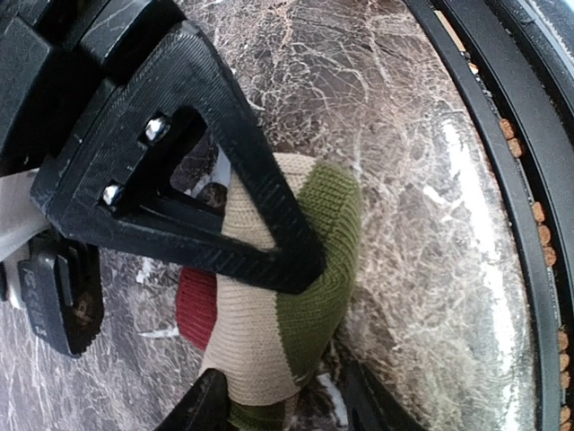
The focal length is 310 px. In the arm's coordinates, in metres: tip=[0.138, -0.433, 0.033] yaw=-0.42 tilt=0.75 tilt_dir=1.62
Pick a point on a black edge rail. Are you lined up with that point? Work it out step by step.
Black edge rail: at (513, 188)
Spot straight below the gripper: (286, 377)
Gap right in the picture ~ 0.084 m
Gap up in the picture ~ 0.059 m
Picture right, in the arm's axes = (cos(yaw), sin(yaw)) = (cos(-0.42), sin(-0.42)) = (0.913, -0.408)
Picture up, in the arm's axes = (-sin(yaw), cos(yaw)) = (0.408, 0.913)
Move = gap right * picture right + gap up * picture up = 0.084 * (0.913, -0.408) + 0.059 * (0.408, 0.913) = (0.101, 0.020) m
New position = tip + move = (0.138, -0.433) + (0.101, 0.020) = (0.239, -0.413) m
Length of the move = sqrt(0.101**2 + 0.020**2) = 0.103 m
Lined up (within 0.02 m)? 0.103 >= 0.02, so no
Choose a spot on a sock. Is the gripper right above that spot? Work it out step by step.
Sock: at (272, 336)
Spot straight below the gripper: (286, 377)
Gap right in the picture ~ -0.003 m
Gap up in the picture ~ 0.014 m
Picture right, in the arm's axes = (cos(yaw), sin(yaw)) = (cos(-0.42), sin(-0.42)) = (0.913, -0.408)
Picture up, in the arm's axes = (-sin(yaw), cos(yaw)) = (0.408, 0.913)
Move = gap right * picture right + gap up * picture up = -0.003 * (0.913, -0.408) + 0.014 * (0.408, 0.913) = (0.003, 0.014) m
New position = tip + move = (0.138, -0.433) + (0.003, 0.014) = (0.141, -0.419) m
Length of the move = sqrt(0.003**2 + 0.014**2) = 0.014 m
Lined up (within 0.02 m)? 0.014 < 0.02, so yes
